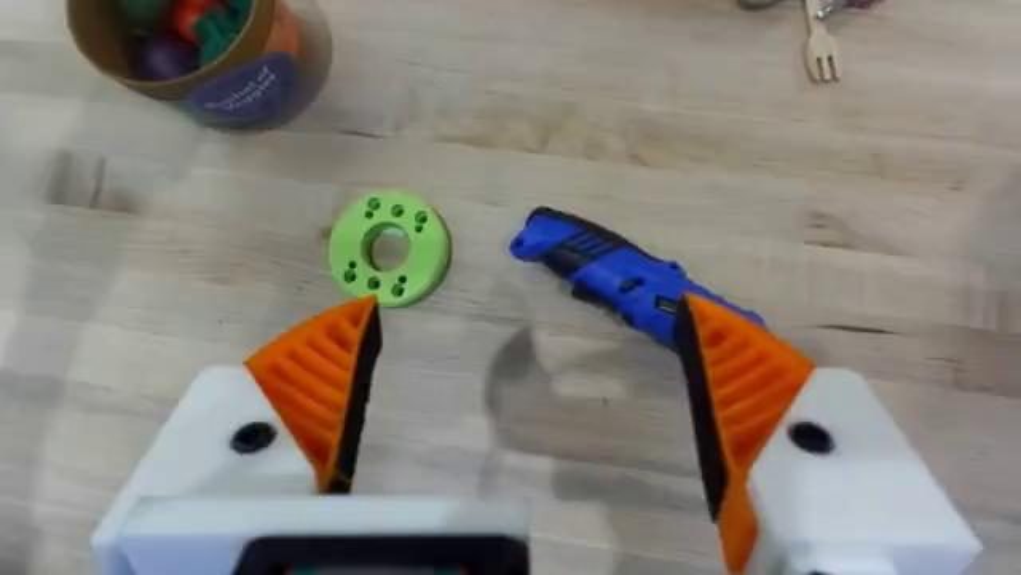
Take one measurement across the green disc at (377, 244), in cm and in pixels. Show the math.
True size ≈ 9.2 cm
Edge pixels: (332, 229), (446, 267)
Apparent size = √((446 − 332)² + (267 − 229)²) = 120 px
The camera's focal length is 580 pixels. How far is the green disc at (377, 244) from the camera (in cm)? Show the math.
Distance = focal length × true size / apparent size = 580 × 9.2 / 120 = 44.5 cm
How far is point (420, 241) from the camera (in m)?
0.43
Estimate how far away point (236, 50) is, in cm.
38.9
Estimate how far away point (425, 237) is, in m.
0.43
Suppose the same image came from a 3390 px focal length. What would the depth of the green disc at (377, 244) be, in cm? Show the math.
Distance = focal length × true size / apparent size = 3390 × 9.2 / 120 = 259.9 cm
